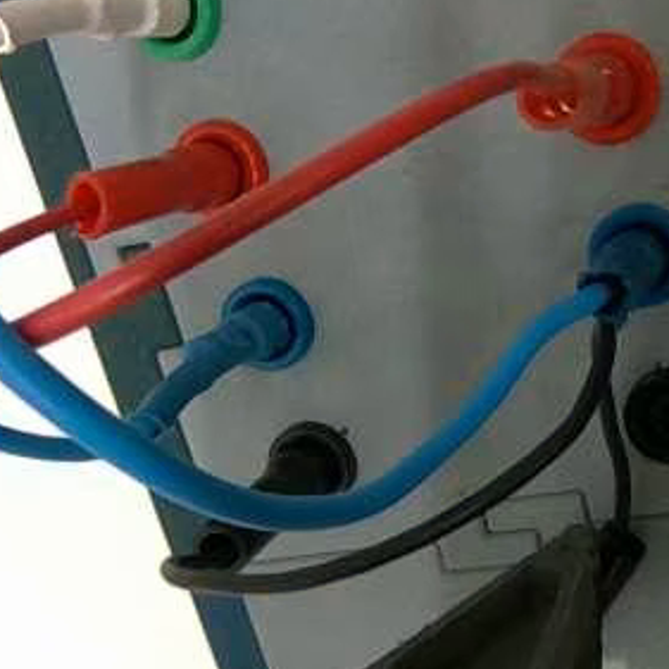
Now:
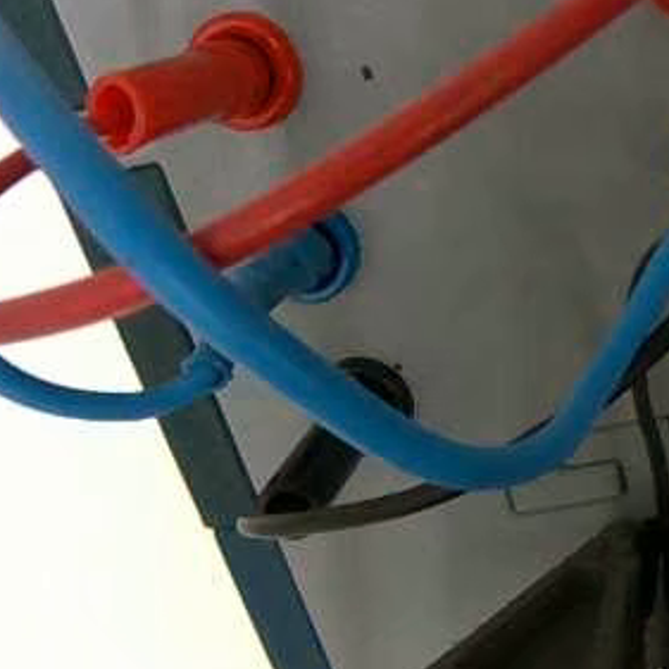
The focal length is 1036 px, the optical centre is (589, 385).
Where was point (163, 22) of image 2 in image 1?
[157, 127]
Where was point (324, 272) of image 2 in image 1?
[279, 345]
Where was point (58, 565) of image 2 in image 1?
[77, 601]
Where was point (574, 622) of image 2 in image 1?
on the gripper
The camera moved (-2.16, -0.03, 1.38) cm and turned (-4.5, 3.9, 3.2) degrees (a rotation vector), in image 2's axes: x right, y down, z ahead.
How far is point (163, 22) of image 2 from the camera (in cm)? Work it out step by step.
Match in image 1: (157, 127)
Lens distortion: small
With the camera's turn undone = (157, 127) rotated by (4.5, -3.9, -3.2) degrees = (44, 57)
Shift in x = 44 − 163 = -119 px
Pixels from centre = 44 − 589 = -545 px
Depth = (focal length × move right − pixels from centre × move ahead) / shift = (1036 × (-2.16) − (-545) × 1.38) / (-119) = (-2237.76 − (-752.1)) / (-119) = -1485.66 / (-119) = 12.5 cm
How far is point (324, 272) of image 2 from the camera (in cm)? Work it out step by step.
Match in image 1: (279, 345)
Lens distortion: small
With the camera's turn undone = (279, 345) rotated by (4.5, -3.9, -3.2) degrees = (194, 281)
Shift in x = 194 − 324 = -130 px
Pixels from centre = 194 − 589 = -395 px
Depth = (focal length × move right − pixels from centre × move ahead) / shift = (1036 × (-2.16) − (-395) × 1.38) / (-130) = (-2237.76 − (-545.1)) / (-130) = -1692.66 / (-130) = 13.0 cm
